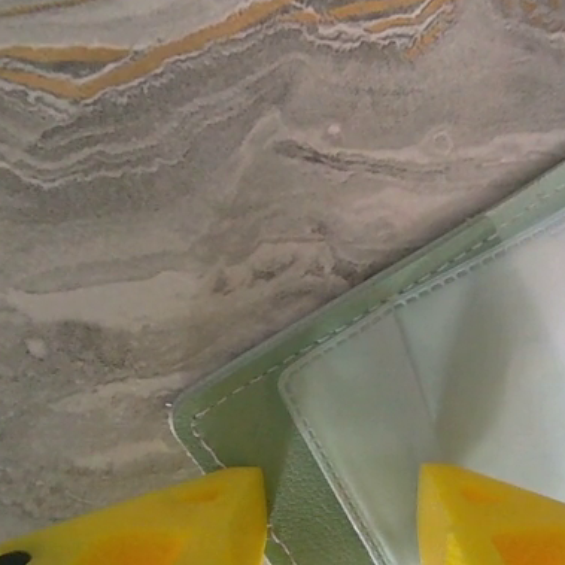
<question>How far must I push the gripper forward so the fingertips line up with the card holder at (503, 365)?</question>
<answer>16 mm</answer>
<question>Work out how much the end effector should move sideways and vertically to point at the card holder at (503, 365).
(A) right 28 mm, then up 14 mm
(B) left 28 mm, then up 14 mm</question>
<answer>(A)</answer>
